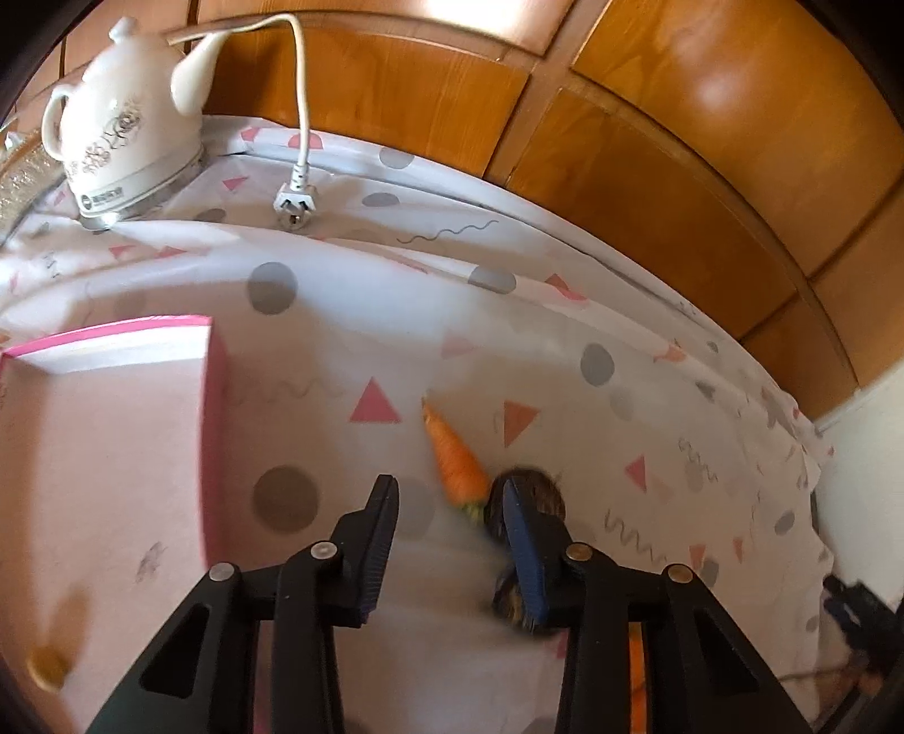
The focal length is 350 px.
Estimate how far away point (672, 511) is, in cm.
21.7
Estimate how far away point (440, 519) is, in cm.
16.3
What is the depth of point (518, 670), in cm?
13.4
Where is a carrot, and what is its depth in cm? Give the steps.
Location: (466, 483)
Edge pixels: (437, 465), (472, 454)
Size in the image = √((472 − 437)² + (465 − 454)²) = 37 px
Physical size ≈ 1.8 cm
Distance from the camera = focal length × physical size ÷ size in the image = 350 × 1.8 ÷ 37 = 17.0 cm
